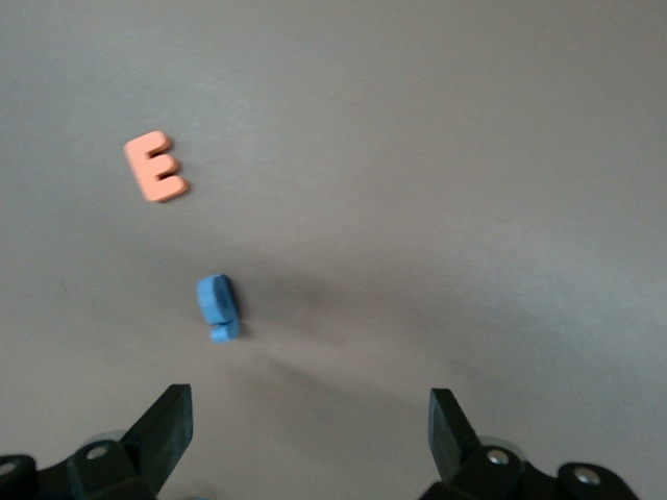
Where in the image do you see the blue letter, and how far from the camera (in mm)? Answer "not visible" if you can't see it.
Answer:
<218, 307>, 200 millimetres
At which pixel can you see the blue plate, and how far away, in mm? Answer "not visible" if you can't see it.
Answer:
not visible
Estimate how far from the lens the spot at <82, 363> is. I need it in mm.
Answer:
Looks like 219 millimetres.
